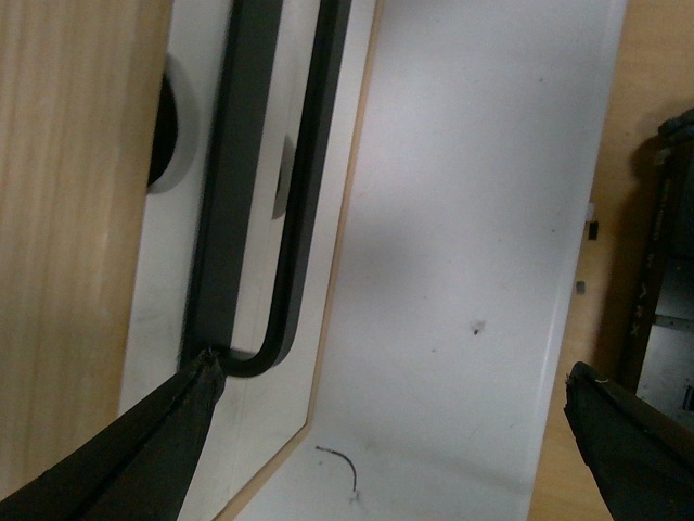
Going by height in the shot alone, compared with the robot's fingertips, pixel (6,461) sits lower.
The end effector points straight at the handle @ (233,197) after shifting 4.8 centimetres to the left and 1.5 centimetres up.
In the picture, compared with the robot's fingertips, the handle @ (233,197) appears higher.
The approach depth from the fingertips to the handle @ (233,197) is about 6.5 centimetres.
